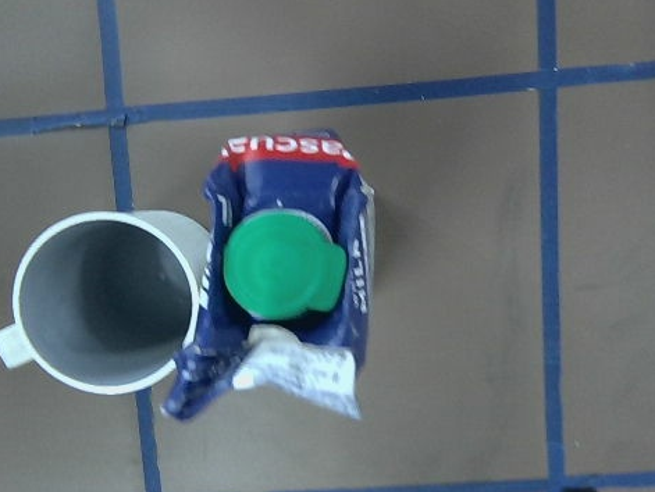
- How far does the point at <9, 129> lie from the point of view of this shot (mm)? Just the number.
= 372
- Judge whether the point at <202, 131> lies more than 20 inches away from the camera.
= No.
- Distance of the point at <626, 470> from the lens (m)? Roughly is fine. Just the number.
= 0.38
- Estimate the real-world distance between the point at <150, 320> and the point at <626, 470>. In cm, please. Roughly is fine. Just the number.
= 30
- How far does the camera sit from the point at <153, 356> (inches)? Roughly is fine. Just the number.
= 13
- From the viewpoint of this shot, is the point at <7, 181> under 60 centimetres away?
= Yes.
